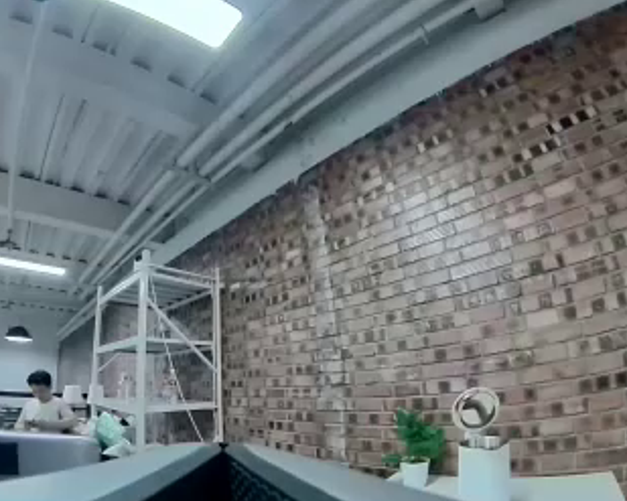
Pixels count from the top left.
Estimate the distance from the camera to point (15, 199).
=> 1.88 m
From where the camera is, is point (301, 72) the more distant one compared to point (161, 19)? (Y/N)
=> Y
Is point (177, 319) more in the foreground than point (250, 276)? (Y/N)
=> N
How far does point (7, 384) lie from the point of view of this shot?
=> 2.78 m
Measure how far point (301, 72) and point (126, 84) are from each other.
=> 1.01 m
What's the distance from my viewpoint to point (126, 84)?
=> 1.45 m
Based on this photo, what's the distance between point (250, 276) and point (7, 384)?
=> 4.48 m
